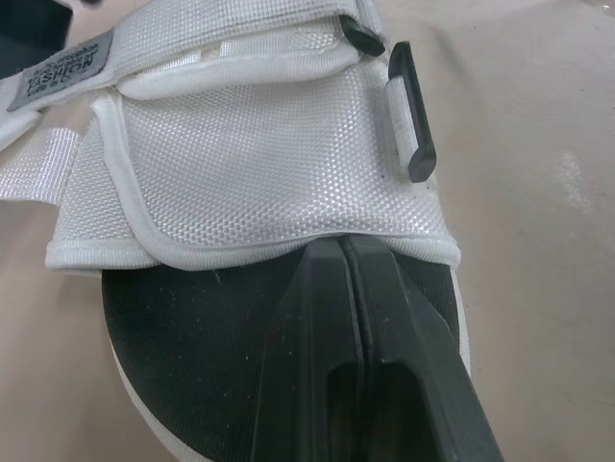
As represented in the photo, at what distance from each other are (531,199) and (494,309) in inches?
1.84

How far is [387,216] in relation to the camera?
91 millimetres

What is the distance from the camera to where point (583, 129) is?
5.69 inches

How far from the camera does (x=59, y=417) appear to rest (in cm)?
9.9

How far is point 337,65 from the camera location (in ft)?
0.35

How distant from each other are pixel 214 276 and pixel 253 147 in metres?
0.04

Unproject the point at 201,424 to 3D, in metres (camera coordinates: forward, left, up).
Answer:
(0.085, 0.024, -0.044)

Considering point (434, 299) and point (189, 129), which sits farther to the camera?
point (189, 129)

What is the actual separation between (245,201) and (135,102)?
2.35 inches

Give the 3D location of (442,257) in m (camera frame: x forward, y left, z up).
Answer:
(0.096, -0.034, -0.007)

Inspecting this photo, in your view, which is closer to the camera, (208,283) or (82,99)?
(208,283)

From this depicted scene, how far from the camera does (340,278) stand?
0.07 m

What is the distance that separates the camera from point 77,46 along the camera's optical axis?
0.405 ft

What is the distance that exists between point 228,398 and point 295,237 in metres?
0.04

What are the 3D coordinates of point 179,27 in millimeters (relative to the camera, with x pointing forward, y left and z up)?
(106, 36, 57)

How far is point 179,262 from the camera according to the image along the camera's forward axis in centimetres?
9.9

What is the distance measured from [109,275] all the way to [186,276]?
26mm

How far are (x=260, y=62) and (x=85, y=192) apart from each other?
6.5 cm

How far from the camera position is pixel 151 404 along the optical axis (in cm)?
9.1

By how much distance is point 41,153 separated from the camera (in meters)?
0.12

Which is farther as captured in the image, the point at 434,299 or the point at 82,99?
the point at 82,99
